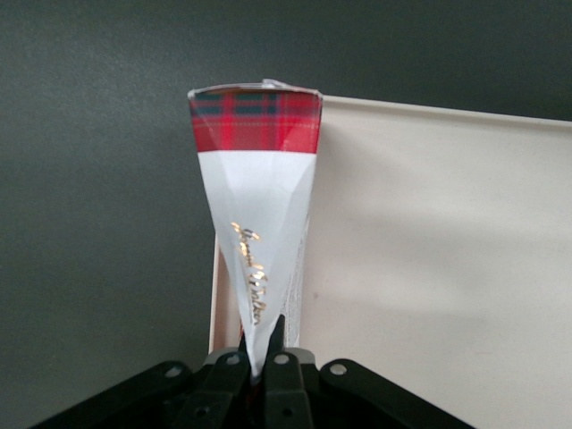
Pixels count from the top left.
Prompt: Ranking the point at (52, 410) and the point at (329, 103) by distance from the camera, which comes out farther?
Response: the point at (52, 410)

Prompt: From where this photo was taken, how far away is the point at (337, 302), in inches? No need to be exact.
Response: roughly 9 inches

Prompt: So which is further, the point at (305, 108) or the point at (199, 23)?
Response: the point at (199, 23)

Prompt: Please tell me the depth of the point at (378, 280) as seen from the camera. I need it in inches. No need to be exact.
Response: roughly 9 inches

